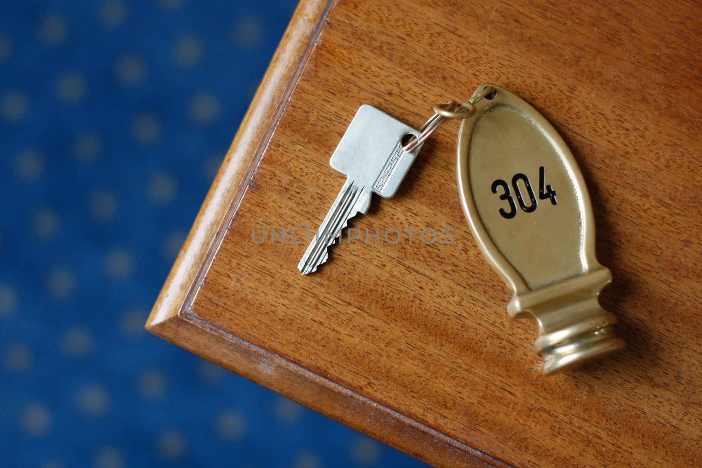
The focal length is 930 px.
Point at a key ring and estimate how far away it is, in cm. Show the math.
Position in the image: (447, 113)
Endpoints: (402, 147), (493, 86)
Size in pixels = sqrt((493 - 402)^2 + (147 - 86)^2) = 110 px
Real size ≈ 3.3 cm
Depth = focal length * real size / size in pixels = 930 * 3.3 / 110 = 27.9 cm
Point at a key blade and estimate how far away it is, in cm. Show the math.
Position in the image: (331, 227)
Endpoints: (302, 273), (356, 185)
Size in pixels = sqrt((356 - 302)^2 + (273 - 185)^2) = 103 px
Real size ≈ 3.2 cm
Depth = focal length * real size / size in pixels = 930 * 3.2 / 103 = 28.9 cm
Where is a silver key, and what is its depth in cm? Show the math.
Position in the image: (362, 174)
Endpoints: (306, 273), (393, 118)
Size in pixels = sqrt((393 - 306)^2 + (273 - 118)^2) = 178 px
Real size ≈ 5.6 cm
Depth = focal length * real size / size in pixels = 930 * 5.6 / 178 = 29.3 cm
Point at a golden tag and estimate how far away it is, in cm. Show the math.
Position in the image: (535, 227)
Endpoints: (483, 84), (586, 362)
Size in pixels = sqrt((586 - 483)^2 + (362 - 84)^2) = 296 px
Real size ≈ 9.1 cm
Depth = focal length * real size / size in pixels = 930 * 9.1 / 296 = 28.6 cm
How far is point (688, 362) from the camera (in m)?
0.29
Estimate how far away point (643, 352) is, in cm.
29.1
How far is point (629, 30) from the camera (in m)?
0.30
